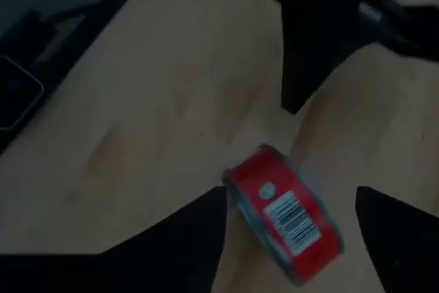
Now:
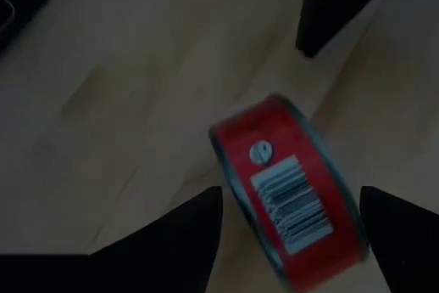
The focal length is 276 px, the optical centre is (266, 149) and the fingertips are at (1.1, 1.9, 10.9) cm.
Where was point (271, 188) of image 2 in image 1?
[278, 215]
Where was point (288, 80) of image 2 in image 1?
[270, 125]
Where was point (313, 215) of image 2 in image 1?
[307, 227]
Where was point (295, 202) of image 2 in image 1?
[294, 221]
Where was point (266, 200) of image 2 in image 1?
[276, 222]
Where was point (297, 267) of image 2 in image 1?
[300, 263]
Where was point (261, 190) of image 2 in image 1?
[272, 217]
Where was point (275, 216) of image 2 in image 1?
[283, 233]
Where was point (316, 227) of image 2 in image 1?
[310, 235]
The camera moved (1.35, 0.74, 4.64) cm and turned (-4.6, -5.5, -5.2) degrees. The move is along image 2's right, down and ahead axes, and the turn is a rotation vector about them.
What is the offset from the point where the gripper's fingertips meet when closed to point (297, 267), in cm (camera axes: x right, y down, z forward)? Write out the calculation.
In image 1: (300, 263)
Lens distortion: small
With the camera's turn undone = (300, 263) rotated by (4.6, 5.5, 5.2) degrees = (316, 243)
Disparity in y = 243 - 267 = -24 px
Pixels from centre = 243 - 149 = 94 px
Depth = (focal length × move down - pixels from centre × move ahead) / disparity = (276 × 0.74 - 94 × 4.64) / (-24) = (204.24 - 436.16) / (-24) = -231.92 / (-24) = 9.7 cm
Right of the camera = (x - centre x) × depth / focal length = (297 - 266) × 9.7 / 276 = 1.1 cm
Down from the camera = (y - centre y) × depth / focal length = (267 - 149) × 9.7 / 276 = 4.1 cm
Offset = (right, down, depth) - fingertips = (1.1, 4.1, 9.7) - (1.1, 1.9, 10.9) = (0.0, 2.2, -1.2) cm
Is that point where the fingertips would close? maybe
